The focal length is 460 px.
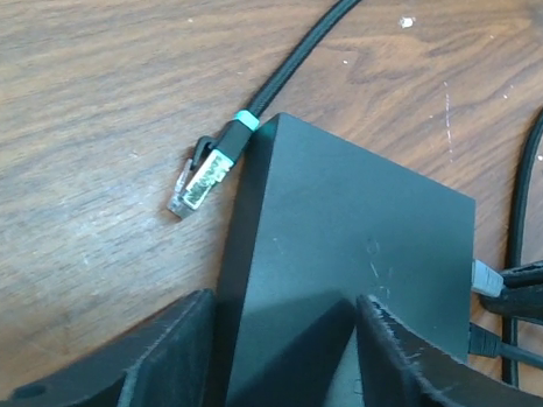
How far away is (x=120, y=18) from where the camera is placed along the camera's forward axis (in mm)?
162

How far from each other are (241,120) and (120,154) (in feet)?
0.137

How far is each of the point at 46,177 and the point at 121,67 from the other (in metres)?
0.045

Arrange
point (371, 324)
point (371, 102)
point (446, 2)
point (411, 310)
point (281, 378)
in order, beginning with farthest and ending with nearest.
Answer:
point (446, 2) → point (371, 102) → point (411, 310) → point (281, 378) → point (371, 324)

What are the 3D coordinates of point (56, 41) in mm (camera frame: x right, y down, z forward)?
(-67, -51, 150)

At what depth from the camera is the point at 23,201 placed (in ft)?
0.447

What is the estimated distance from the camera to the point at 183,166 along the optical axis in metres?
0.161

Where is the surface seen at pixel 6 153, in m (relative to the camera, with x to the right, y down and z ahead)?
(-0.076, -0.014, 0.137)

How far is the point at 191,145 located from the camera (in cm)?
16.4

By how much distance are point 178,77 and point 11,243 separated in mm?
77

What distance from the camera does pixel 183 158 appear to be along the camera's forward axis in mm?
161

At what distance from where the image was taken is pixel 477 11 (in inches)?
10.41

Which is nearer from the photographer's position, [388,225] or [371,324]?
[371,324]

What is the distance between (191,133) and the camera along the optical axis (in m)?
0.165

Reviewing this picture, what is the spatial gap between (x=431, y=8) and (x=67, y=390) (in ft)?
0.814

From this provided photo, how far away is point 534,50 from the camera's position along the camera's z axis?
28.7cm

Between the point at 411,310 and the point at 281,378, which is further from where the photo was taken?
the point at 411,310

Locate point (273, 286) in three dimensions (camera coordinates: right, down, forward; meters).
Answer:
(0.001, 0.025, 0.139)

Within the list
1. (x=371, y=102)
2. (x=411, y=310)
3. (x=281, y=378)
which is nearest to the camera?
(x=281, y=378)

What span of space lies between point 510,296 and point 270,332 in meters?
0.129

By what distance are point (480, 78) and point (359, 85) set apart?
0.093 metres

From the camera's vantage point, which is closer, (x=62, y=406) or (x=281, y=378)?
(x=62, y=406)

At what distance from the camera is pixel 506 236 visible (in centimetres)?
23.6
